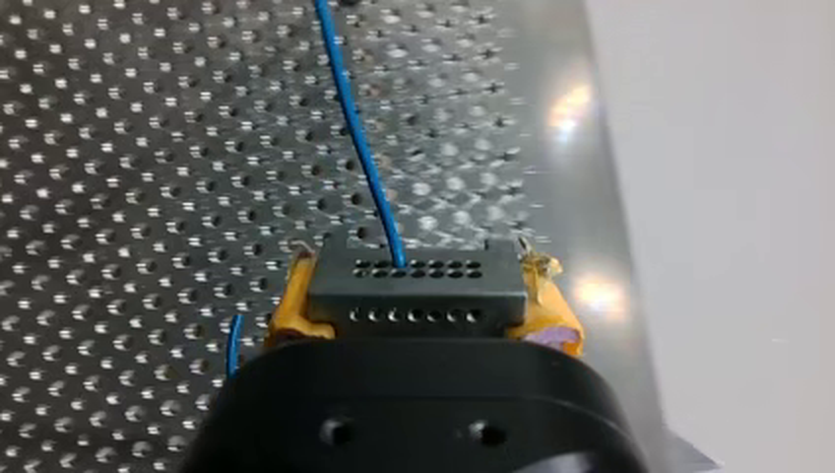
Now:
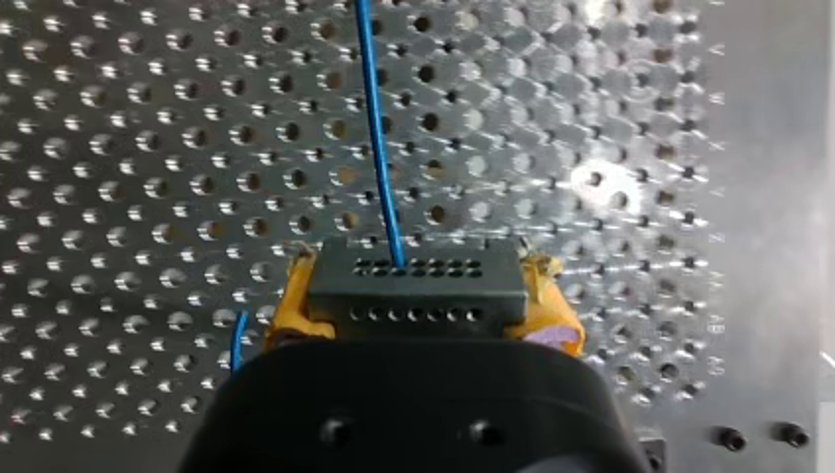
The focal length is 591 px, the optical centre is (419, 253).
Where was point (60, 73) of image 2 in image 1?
[48, 263]
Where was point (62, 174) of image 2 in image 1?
[47, 338]
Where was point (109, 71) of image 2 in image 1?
[86, 258]
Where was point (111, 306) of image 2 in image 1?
[83, 442]
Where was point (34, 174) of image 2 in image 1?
[26, 340]
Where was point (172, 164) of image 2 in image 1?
[133, 323]
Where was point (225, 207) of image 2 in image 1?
[174, 353]
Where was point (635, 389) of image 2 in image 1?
out of view
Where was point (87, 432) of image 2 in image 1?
out of view
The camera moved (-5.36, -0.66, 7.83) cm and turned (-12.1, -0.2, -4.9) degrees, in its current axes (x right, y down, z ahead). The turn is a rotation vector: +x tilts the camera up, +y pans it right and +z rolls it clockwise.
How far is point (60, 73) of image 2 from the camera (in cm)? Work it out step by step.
In image 1: (48, 263)
Lens distortion: small
Without the rotation = (48, 263) rotated by (12.1, 0.2, 4.9) degrees = (48, 104)
Disparity in y = 104 - 73 = 31 px
Pixels from centre = 104 - 253 = -149 px
Depth = (focal length * move down - pixels from centre * move ahead) / disparity = (591 * (-0.66) - (-149) * 7.83) / 31 = (-390.06 - (-1166.67)) / 31 = 776.61 / 31 = 25.1 cm
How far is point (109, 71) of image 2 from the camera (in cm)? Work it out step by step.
In image 1: (86, 258)
Lens distortion: small
Without the rotation = (86, 258) rotated by (12.1, 0.2, 4.9) degrees = (86, 102)
Disparity in y = 102 - 71 = 31 px
Pixels from centre = 102 - 253 = -151 px
Depth = (focal length * move down - pixels from centre * move ahead) / disparity = (591 * (-0.66) - (-151) * 7.83) / 31 = (-390.06 - (-1182.33)) / 31 = 792.27 / 31 = 25.6 cm
